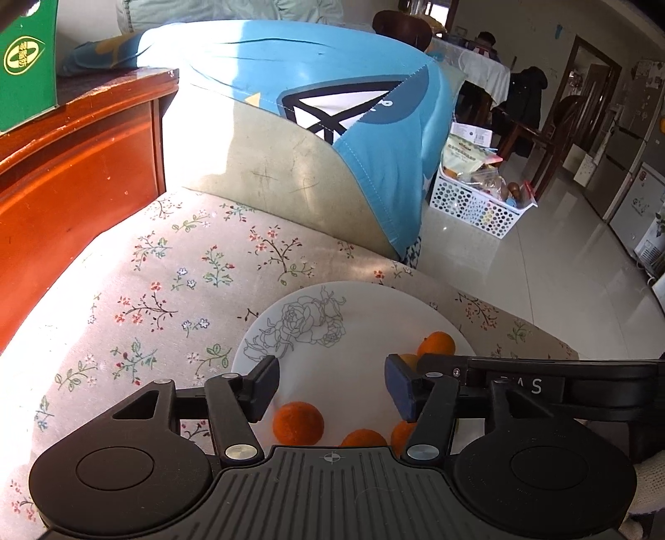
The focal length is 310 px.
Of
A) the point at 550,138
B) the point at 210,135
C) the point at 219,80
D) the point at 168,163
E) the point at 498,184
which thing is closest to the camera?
the point at 219,80

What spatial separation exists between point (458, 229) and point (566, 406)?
3.776 feet

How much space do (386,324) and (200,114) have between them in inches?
11.79

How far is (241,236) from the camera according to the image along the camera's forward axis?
0.311 meters

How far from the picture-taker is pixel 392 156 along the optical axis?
0.257m

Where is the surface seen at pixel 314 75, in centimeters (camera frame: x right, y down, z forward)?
(-1.7, -18.8, 23.0)

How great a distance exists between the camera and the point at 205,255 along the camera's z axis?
11.30 inches

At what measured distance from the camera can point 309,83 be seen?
23.5 centimetres

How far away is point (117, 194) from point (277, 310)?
0.773 feet

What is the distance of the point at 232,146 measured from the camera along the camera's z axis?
0.301 meters

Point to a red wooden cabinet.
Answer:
(75, 175)

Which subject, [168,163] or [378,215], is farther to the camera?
[168,163]

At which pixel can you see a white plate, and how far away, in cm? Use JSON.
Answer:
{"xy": [333, 332], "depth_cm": 25.3}

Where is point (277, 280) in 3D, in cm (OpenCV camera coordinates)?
(-5.1, -0.6, 28.3)

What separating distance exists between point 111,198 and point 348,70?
27.8cm

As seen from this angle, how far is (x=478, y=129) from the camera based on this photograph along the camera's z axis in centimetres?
113.1

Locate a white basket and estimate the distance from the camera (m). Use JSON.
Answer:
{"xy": [478, 204], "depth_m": 1.054}

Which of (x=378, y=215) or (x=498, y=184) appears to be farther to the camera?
(x=498, y=184)

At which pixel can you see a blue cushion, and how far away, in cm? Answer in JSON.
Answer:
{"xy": [333, 104], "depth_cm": 24.2}

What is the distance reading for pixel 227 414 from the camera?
76 millimetres

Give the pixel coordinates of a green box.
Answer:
(25, 62)

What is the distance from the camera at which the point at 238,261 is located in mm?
289
